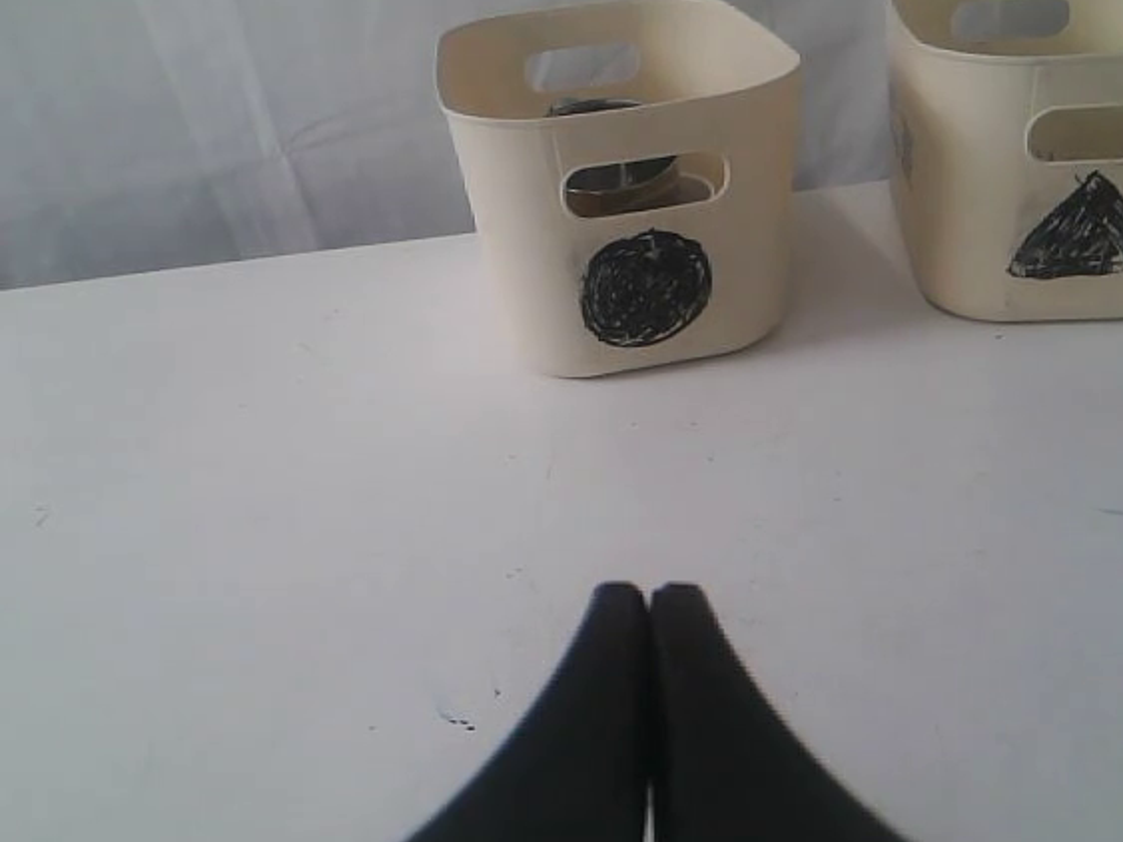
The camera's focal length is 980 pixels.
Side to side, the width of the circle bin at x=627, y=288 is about 0.16m.
